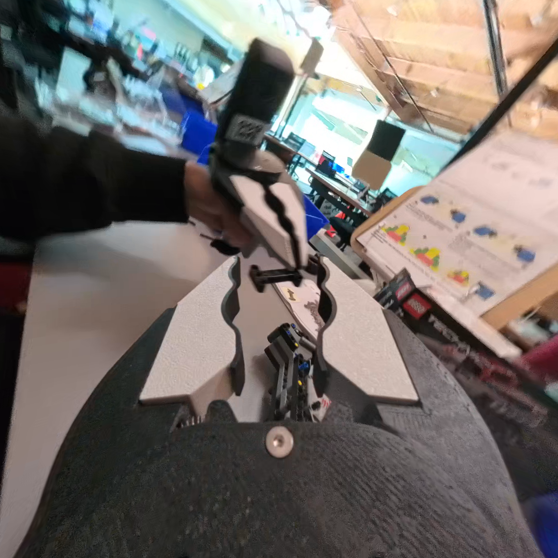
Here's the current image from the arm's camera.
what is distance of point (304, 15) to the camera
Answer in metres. 4.15 m
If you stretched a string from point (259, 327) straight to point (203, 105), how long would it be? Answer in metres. 1.47 m
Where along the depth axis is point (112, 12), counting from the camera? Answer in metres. 3.45 m
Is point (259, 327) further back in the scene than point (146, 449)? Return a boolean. True
